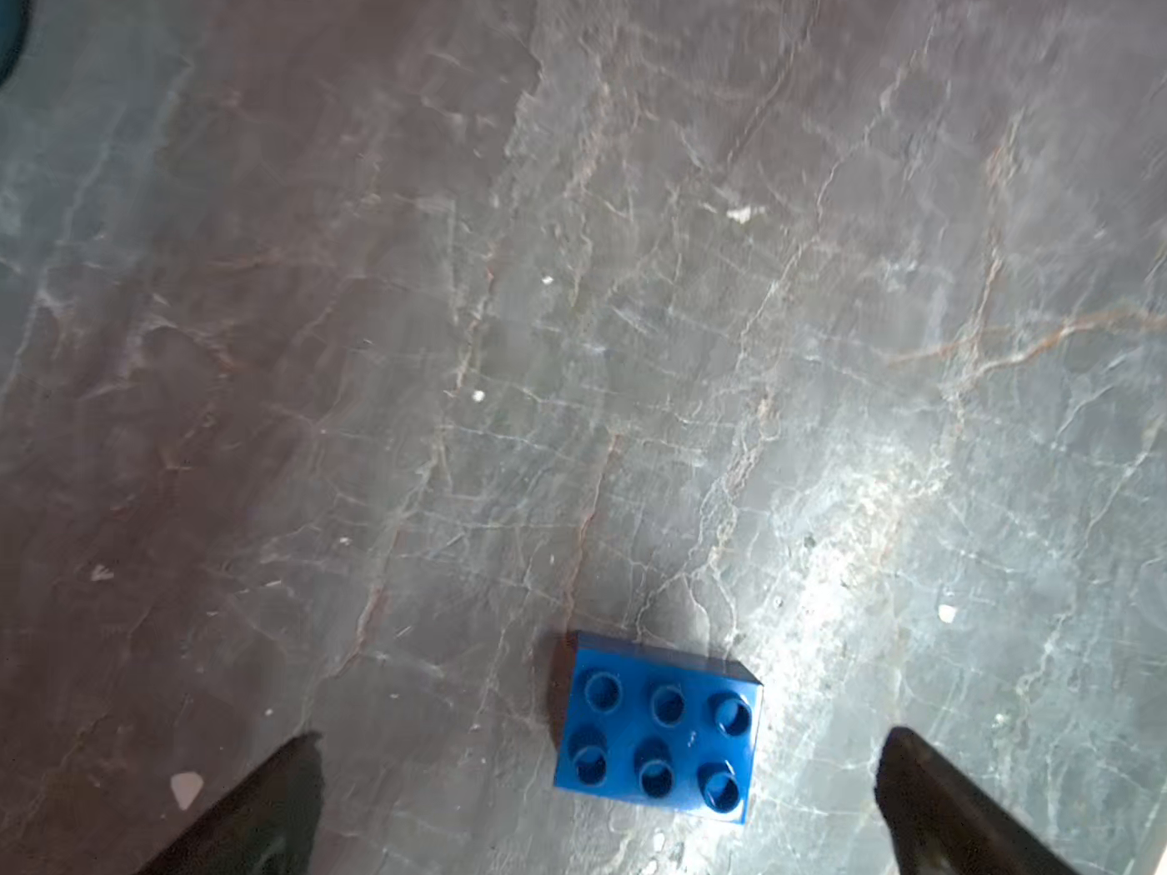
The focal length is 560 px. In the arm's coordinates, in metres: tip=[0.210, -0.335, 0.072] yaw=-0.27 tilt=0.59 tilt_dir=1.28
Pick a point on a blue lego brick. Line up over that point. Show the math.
Blue lego brick: at (659, 732)
Going straight down, the gripper lands at: (593, 690)
Gap right in the picture ~ 0.016 m
Gap up in the picture ~ -0.010 m
Picture right, in the arm's axes = (cos(yaw), sin(yaw)) = (cos(-0.27), sin(-0.27)) = (0.964, -0.267)
Picture up, in the arm's axes = (-sin(yaw), cos(yaw)) = (0.267, 0.964)
Move = gap right * picture right + gap up * picture up = 0.016 * (0.964, -0.267) + (-0.010) * (0.267, 0.964) = (0.013, -0.014) m
Target = tip + move = (0.210, -0.335) + (0.013, -0.014) = (0.223, -0.349) m
Distance to move = sqrt(0.013**2 + (-0.014)**2) = 0.019 m
Already lined up (within 0.02 m)? 0.019 < 0.02, so yes
